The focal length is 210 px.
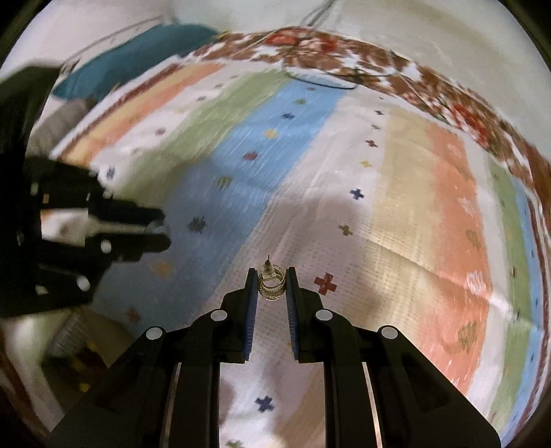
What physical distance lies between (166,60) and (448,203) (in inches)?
35.49

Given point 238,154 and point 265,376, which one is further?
point 238,154

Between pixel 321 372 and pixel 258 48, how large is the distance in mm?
826

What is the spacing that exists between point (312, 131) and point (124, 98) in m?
0.572

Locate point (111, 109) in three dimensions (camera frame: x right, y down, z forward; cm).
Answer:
(-46.1, -32.7, 39.6)

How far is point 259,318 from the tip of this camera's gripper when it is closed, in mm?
54

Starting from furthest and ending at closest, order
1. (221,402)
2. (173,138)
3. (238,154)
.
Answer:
(173,138), (238,154), (221,402)

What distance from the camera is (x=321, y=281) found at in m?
0.179

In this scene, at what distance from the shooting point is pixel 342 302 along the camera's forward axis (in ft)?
0.552

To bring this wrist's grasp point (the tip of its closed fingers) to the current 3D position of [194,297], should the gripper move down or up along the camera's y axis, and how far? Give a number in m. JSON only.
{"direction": "down", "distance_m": 0.028}

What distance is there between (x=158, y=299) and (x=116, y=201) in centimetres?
10.1

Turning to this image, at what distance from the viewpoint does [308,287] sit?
177 mm

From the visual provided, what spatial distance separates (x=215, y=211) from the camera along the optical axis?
0.723 feet

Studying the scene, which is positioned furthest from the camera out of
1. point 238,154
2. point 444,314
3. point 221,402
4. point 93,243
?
point 238,154

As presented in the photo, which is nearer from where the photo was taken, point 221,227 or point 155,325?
point 155,325

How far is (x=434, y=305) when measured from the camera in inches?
6.25

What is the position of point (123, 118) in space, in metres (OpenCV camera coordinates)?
(-0.353, -0.250, 0.352)

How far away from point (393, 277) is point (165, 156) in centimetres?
32.5

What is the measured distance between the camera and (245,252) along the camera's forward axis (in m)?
0.195

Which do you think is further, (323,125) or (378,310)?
(323,125)

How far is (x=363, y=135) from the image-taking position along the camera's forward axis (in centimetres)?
29.5

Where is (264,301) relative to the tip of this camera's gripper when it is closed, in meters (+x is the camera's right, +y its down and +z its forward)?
(-0.010, 0.027, 0.042)

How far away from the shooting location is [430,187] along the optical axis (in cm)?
24.2

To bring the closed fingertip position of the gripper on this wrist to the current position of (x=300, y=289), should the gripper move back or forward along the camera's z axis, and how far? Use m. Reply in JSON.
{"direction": "back", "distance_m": 0.030}

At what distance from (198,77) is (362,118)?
16.76 inches

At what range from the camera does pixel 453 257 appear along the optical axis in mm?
186

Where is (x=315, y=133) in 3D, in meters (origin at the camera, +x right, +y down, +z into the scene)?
(0.061, -0.138, 0.292)
